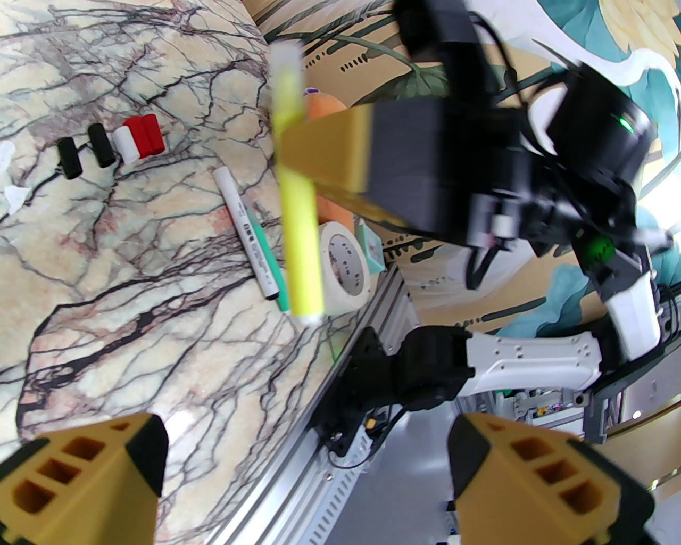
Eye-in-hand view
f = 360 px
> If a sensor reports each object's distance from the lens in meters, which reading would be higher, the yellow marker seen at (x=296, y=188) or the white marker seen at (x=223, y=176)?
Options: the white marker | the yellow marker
the white marker
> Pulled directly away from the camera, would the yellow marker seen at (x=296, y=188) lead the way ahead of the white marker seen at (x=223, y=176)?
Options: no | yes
no
